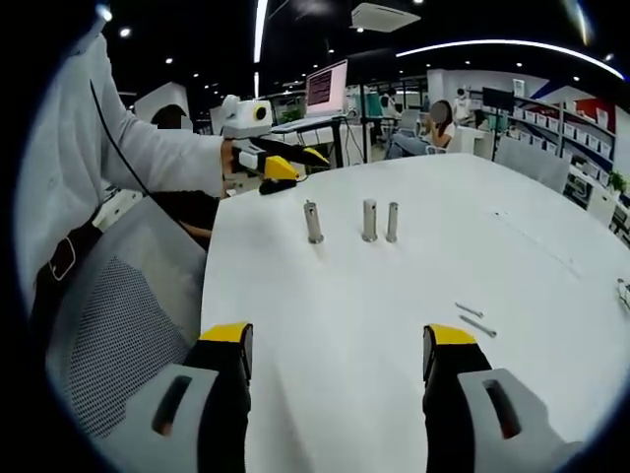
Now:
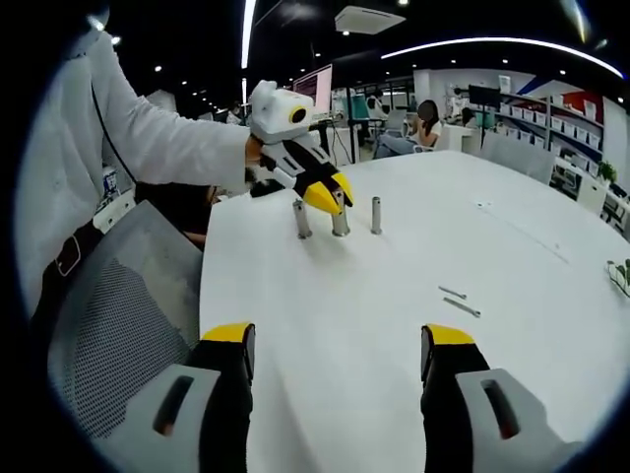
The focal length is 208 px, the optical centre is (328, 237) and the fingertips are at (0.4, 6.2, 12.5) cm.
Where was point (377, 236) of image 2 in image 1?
[391, 243]
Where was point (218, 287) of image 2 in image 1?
[221, 287]
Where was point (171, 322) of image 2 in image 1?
[173, 321]
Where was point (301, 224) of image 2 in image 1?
[312, 228]
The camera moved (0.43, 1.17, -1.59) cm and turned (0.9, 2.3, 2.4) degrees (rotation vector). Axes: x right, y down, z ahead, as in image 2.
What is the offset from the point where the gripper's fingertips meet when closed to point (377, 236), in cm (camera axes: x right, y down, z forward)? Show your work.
Same point in image 1: (391, 243)
Lens distortion: small
With the camera's turn undone = (391, 243) rotated by (-0.9, -2.3, -2.4) degrees = (382, 244)
Disparity in y = 244 − 236 = 8 px, too small to triangulate
Depth by eye ≈ 34.2 cm
Right of the camera = (x − centre x) × depth ÷ focal length = (377 − 328) × 34.2 ÷ 208 = 8.1 cm
Down from the camera = (y − centre y) × depth ÷ focal length = (236 − 237) × 34.2 ÷ 208 = -0.2 cm
From the fingertips = (right, down, depth) − fingertips = (8.1, -0.2, 34.2) − (0.4, 6.2, 12.5) = (7.7, -6.4, 21.7) cm
Would closing now pinch that exact spot? no
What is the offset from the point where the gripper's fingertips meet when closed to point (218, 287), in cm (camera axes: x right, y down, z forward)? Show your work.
Same point in image 1: (221, 287)
Lens distortion: too large to triangulate
Depth by eye ≈ 27.6 cm
Right of the camera ≈ -16.7 cm
Down from the camera ≈ 7.6 cm
From the fingertips = (right, down, depth) − fingertips = (-16.7, 7.6, 27.6) − (0.4, 6.2, 12.5) = (-17.1, 1.4, 15.1) cm
Would closing now pinch that exact spot? no
